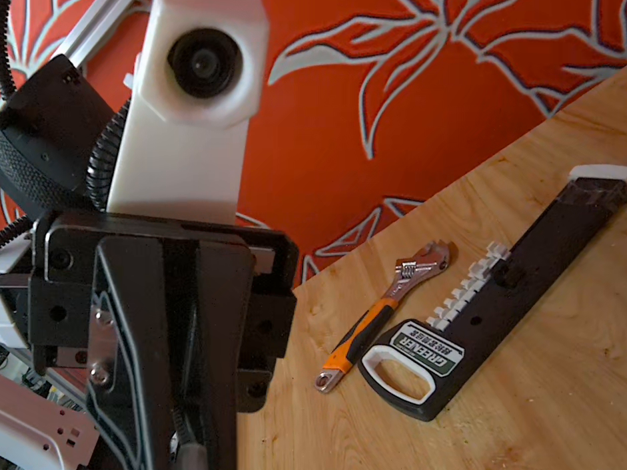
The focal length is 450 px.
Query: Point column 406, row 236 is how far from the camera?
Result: 61.3 cm.
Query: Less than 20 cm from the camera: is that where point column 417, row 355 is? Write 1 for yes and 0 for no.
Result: 0
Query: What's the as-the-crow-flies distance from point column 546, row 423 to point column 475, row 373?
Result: 6.7 cm.
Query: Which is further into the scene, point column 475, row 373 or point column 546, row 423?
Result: Point column 475, row 373.
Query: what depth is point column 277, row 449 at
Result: 48.3 cm.
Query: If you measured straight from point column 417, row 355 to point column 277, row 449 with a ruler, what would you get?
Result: 17.5 cm.
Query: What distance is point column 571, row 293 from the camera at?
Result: 43.4 cm.
